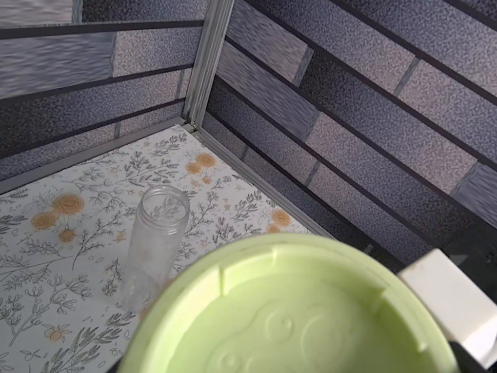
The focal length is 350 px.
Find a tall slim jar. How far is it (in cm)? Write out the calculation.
Pixel: (161, 239)
Edge pixels: (129, 243), (177, 255)
Apparent size = sqrt((177 - 129)**2 + (255 - 243)**2) = 49 px
True size ~ 5.3 cm
Distance = focal length * true size / apparent size = 350 * 5.3 / 49 = 37.9 cm
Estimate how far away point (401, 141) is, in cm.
63.7
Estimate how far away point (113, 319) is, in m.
0.436
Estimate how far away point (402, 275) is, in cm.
12.2
